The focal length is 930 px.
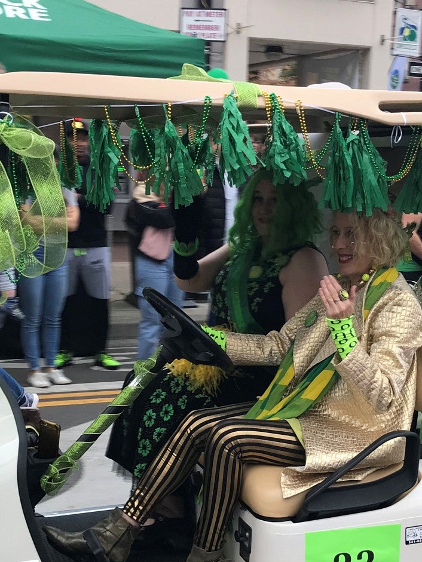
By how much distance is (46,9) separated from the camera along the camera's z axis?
844cm

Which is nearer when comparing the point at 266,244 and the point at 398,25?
the point at 266,244

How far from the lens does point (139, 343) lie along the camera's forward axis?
23.2 feet

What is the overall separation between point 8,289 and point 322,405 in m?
2.46

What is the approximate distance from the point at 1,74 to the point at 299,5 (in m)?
12.7

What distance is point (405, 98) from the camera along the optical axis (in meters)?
2.86

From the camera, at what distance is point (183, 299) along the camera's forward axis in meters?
6.47

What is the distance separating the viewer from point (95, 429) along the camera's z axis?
3.25 meters

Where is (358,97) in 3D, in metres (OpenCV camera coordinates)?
(0.43, -0.53, 2.77)

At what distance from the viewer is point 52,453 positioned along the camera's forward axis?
347cm

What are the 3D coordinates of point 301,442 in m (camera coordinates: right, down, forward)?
(0.29, 0.52, 2.95)

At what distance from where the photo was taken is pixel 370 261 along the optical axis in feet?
10.2

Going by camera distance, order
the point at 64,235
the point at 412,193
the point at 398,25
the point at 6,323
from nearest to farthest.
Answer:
the point at 64,235 → the point at 412,193 → the point at 6,323 → the point at 398,25

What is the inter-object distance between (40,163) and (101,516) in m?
1.59

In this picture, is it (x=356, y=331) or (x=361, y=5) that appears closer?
(x=356, y=331)

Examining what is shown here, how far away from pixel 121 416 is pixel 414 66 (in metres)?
9.95

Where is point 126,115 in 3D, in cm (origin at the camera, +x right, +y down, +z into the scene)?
(-24, -46, 267)

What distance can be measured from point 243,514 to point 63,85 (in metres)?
1.38

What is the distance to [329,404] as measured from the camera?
3004 millimetres

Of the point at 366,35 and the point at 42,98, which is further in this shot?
the point at 366,35

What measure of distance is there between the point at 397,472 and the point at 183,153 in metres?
1.18

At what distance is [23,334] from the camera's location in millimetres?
7235

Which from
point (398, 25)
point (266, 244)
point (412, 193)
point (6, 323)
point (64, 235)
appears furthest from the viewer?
point (398, 25)
